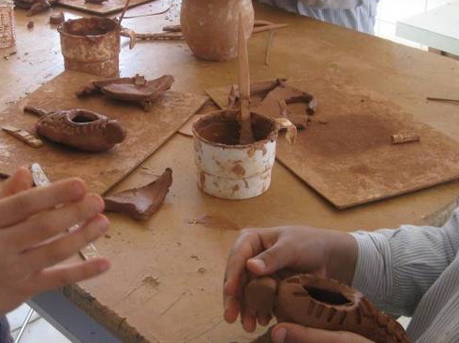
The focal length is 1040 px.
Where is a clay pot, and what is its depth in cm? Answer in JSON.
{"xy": [236, 157], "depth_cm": 120.5}
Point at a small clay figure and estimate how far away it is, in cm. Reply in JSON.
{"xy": [79, 129], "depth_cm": 128.2}
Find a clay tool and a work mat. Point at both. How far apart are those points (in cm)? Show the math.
Clay tool: pixel (244, 86), depth ≈ 125.8 cm
Work mat: pixel (364, 148), depth ≈ 130.9 cm
Offset across the image ≈ 17.3 cm
Depth offset = 130.9 - 125.8 = 5.1 cm
Total distance = √(offset across the image² + depth offset²) = √(17.3² + 5.1²) = 18.0 cm
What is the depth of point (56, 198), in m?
0.93
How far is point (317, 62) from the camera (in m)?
1.58
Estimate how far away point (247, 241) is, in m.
1.07
